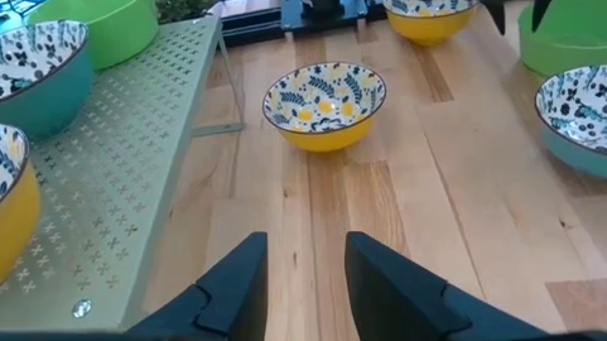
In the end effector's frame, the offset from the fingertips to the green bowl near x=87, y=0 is 19.0 cm left, 8.7 cm up and 33.4 cm forward.
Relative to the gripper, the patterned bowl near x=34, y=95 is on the left.
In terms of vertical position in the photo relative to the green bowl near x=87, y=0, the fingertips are further down.
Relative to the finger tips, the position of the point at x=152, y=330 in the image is lower.
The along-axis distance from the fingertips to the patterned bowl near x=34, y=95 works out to 16.3 cm.
